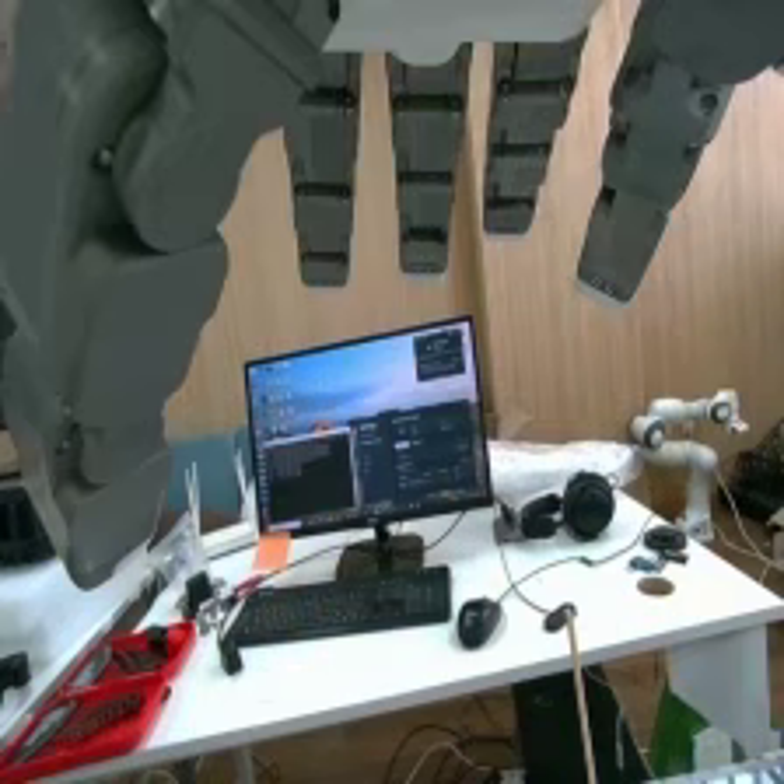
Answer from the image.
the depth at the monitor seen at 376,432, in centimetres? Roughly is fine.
108 centimetres.

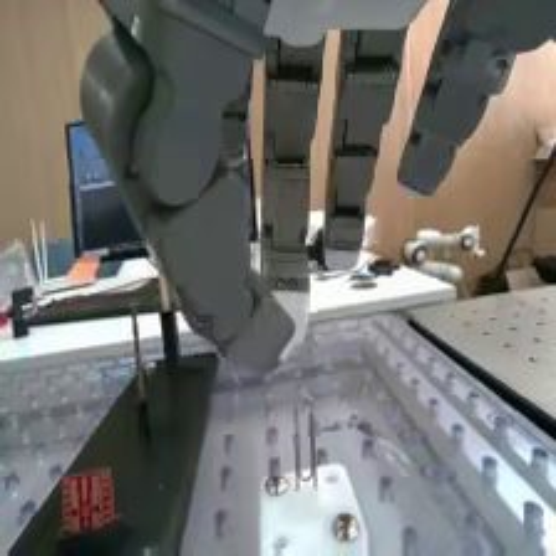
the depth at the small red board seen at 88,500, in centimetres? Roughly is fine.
13 centimetres.

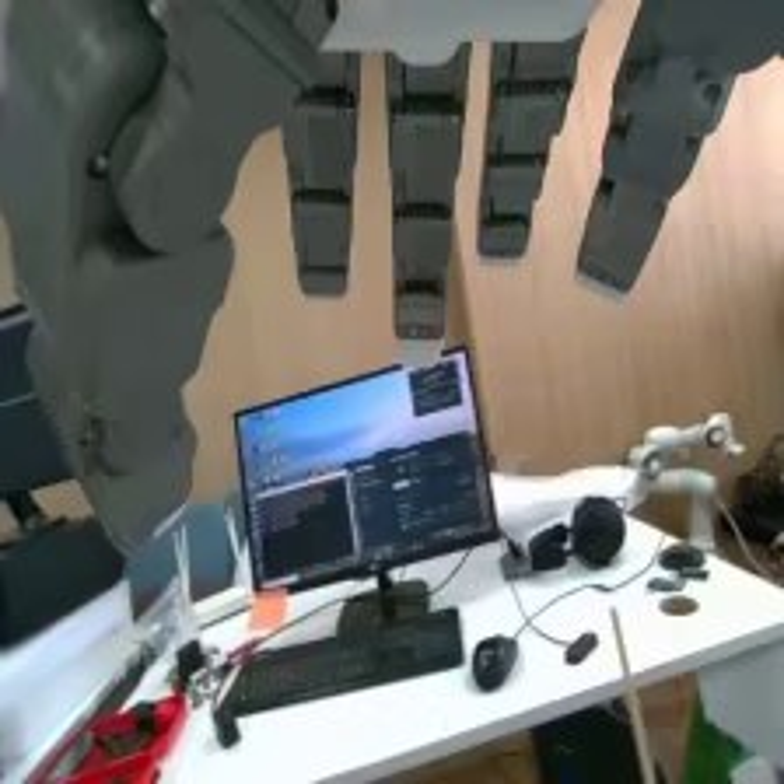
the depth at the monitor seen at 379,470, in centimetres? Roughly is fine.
104 centimetres.

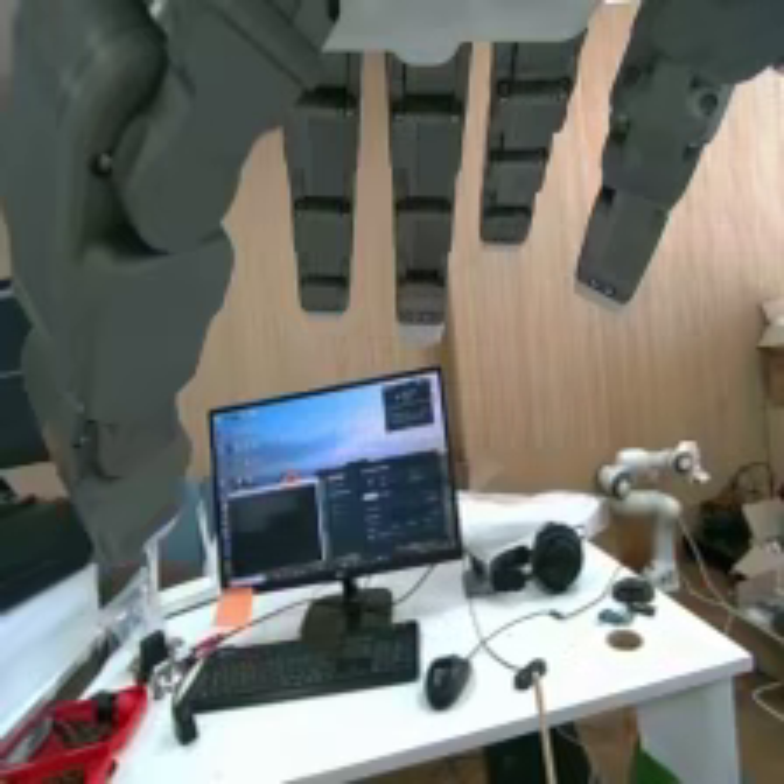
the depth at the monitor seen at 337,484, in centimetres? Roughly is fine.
106 centimetres.

